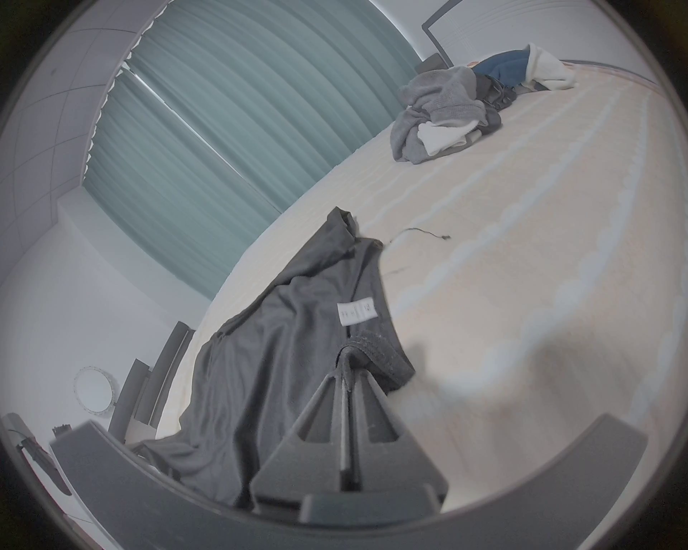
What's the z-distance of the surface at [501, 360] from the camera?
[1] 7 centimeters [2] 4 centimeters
1
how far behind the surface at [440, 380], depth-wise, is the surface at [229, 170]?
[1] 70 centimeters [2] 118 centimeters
2
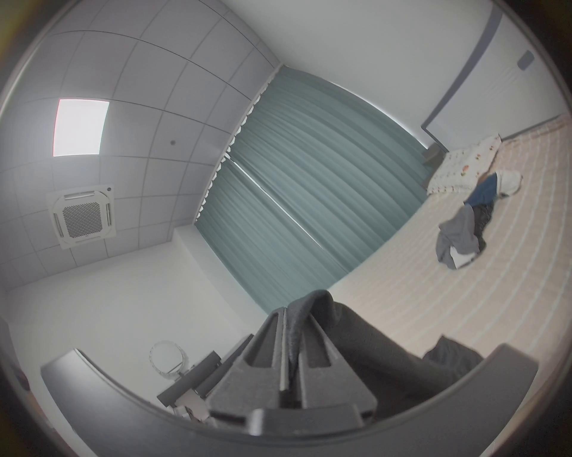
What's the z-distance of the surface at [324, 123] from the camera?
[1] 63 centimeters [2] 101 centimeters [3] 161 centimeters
3
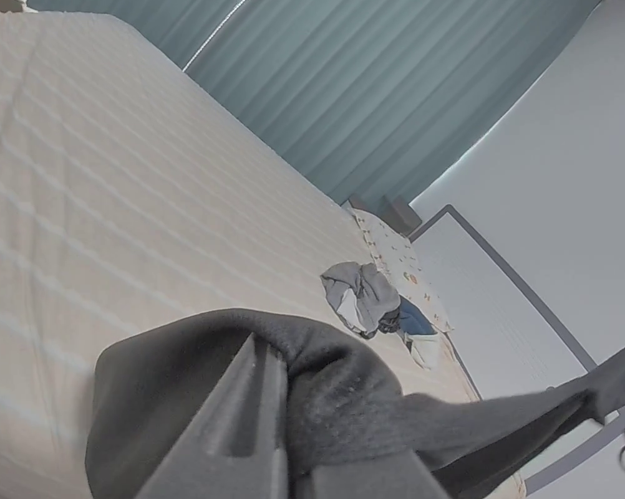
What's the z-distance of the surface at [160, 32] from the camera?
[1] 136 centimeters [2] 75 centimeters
1
